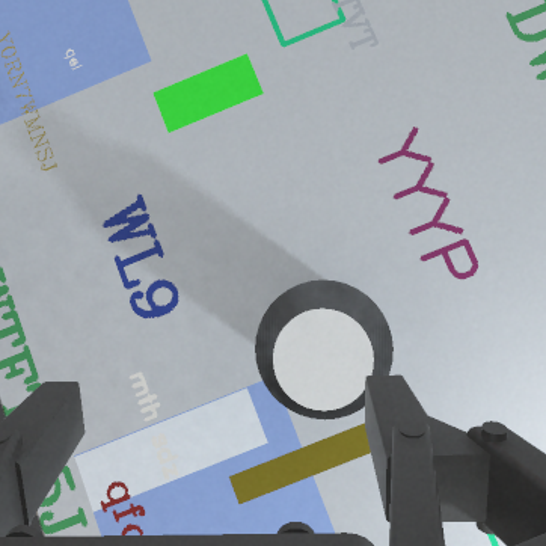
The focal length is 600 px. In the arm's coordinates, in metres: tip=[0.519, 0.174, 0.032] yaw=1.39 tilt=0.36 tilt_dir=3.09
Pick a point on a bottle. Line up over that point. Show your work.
Bottle: at (322, 349)
Where the gripper would land: (260, 370)
Error right in the image ≈ 0.024 m
Error up in the image ≈ 0.010 m
Image right, in the arm's axes = (cos(yaw), sin(yaw)) = (cos(1.39), sin(1.39)) = (0.180, 0.984)
Image up, in the arm's axes = (-sin(yaw), cos(yaw)) = (-0.984, 0.180)
Move = error right · image right + error up · image up = 0.024 · (0.180, 0.984) + 0.010 · (-0.984, 0.180) = (-0.006, 0.025) m
Goal = tip + move = (0.519, 0.174) + (-0.006, 0.025) = (0.513, 0.199) m
Length of the move = √((-0.006)² + 0.025²) = 0.026 m
Lined up before moving (within 0.02 m)? 0.026 ≥ 0.02, so no
